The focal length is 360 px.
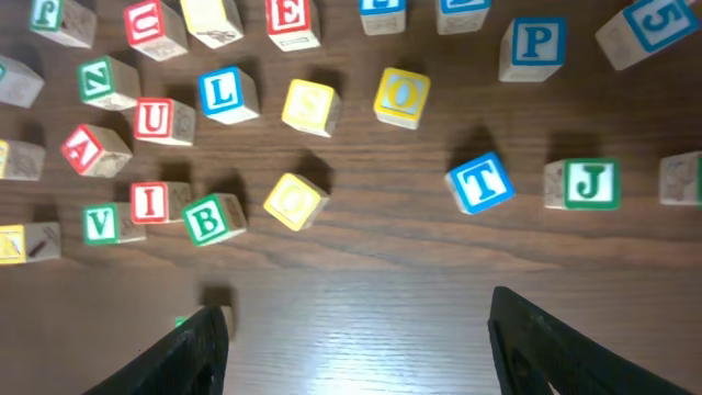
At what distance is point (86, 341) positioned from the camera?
0.992 ft

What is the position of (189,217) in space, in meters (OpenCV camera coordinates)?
(-0.113, 0.016, 0.253)

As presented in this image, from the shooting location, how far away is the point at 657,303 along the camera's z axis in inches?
8.95

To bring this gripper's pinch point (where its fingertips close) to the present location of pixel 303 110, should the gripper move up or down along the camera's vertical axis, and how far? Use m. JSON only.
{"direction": "up", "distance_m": 0.092}

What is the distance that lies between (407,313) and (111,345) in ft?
0.821

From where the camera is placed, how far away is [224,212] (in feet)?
0.822

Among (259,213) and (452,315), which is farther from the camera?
(259,213)

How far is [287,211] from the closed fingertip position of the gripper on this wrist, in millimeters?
153

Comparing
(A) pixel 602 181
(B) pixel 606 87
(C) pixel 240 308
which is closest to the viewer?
(A) pixel 602 181

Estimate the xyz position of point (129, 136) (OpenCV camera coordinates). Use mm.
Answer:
(-182, -50, 297)

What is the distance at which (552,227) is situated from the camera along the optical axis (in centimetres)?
23.9

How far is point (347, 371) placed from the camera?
0.262m

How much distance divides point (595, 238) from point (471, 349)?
0.112 meters

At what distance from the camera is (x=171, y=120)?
0.845 feet

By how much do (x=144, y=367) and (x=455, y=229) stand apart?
218mm

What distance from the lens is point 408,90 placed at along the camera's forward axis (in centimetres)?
22.7

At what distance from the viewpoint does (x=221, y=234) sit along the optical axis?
0.818 feet

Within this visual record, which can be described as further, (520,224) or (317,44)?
(317,44)

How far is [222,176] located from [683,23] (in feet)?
1.022

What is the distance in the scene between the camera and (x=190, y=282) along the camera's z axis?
28.6 cm

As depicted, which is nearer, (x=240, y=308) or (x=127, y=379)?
(x=127, y=379)

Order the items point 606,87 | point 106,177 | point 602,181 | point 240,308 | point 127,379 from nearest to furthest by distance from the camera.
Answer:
point 127,379, point 602,181, point 606,87, point 240,308, point 106,177

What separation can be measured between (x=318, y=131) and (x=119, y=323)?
236 mm

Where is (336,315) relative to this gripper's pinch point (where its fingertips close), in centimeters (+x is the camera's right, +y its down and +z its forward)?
(-0.8, 5.4, 16.9)

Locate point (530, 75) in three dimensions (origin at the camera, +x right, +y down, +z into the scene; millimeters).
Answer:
(119, -78, 229)

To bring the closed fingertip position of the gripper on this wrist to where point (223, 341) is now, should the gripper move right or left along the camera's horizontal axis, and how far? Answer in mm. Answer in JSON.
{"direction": "left", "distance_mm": 33}

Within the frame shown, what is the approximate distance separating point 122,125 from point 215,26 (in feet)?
0.399
